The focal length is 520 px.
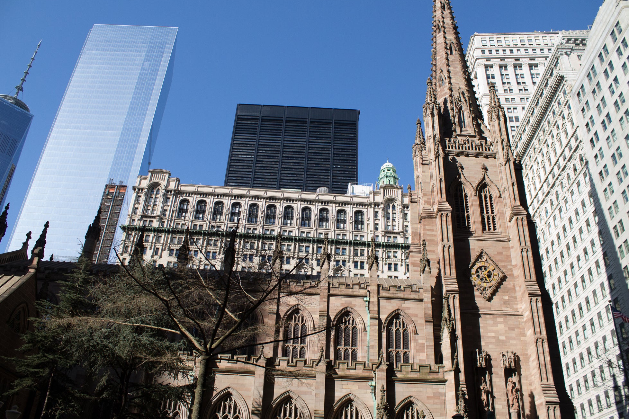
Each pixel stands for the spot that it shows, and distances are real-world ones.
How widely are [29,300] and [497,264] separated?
32581mm

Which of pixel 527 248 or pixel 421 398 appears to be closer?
pixel 421 398

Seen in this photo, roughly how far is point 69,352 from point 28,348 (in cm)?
198

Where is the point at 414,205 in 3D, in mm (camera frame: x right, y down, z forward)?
(8954, -333, 46702)

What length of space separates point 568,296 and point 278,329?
1780 inches

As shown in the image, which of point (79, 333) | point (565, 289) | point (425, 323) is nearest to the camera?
point (79, 333)

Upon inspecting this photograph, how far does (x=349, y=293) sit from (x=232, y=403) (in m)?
12.8

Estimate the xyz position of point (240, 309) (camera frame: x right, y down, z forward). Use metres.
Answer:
(-5.39, 7.29, 37.70)

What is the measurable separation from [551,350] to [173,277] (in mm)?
26659

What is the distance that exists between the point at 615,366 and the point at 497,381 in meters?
21.2

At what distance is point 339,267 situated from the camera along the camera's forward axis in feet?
195

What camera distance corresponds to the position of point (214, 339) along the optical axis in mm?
17925

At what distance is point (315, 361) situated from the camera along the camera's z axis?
104ft

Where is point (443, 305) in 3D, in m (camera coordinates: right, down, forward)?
(8.85, 6.59, 35.69)

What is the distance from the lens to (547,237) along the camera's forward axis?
73.7 meters

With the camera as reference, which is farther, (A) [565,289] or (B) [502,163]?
(A) [565,289]

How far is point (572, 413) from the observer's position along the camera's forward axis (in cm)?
3329

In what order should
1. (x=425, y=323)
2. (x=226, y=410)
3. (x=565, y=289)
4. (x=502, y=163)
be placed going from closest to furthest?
(x=226, y=410), (x=425, y=323), (x=502, y=163), (x=565, y=289)

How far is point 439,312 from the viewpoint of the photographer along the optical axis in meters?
37.5

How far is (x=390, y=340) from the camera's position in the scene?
37.1 m

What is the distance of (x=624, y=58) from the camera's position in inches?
2096

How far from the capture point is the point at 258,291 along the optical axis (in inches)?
1487

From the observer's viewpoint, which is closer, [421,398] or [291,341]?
[421,398]
